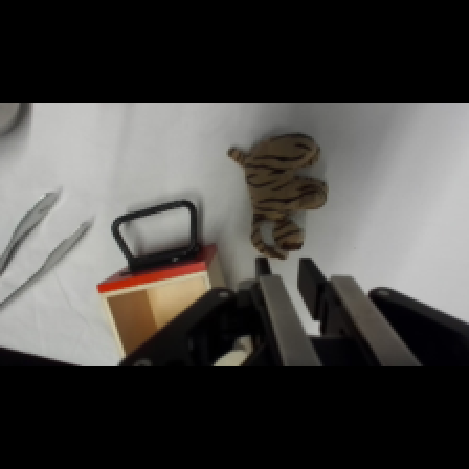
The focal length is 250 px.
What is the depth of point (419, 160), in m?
0.300
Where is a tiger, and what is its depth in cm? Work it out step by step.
Pixel: (281, 189)
Endpoints: (270, 136), (299, 247)
Apparent size = √((299 − 270)² + (247 − 136)²) = 115 px
Physical size ≈ 11.8 cm
Depth = focal length × physical size / apparent size = 250 × 11.8 / 115 = 25.7 cm
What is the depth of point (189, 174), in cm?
31.0
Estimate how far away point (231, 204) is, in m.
0.319
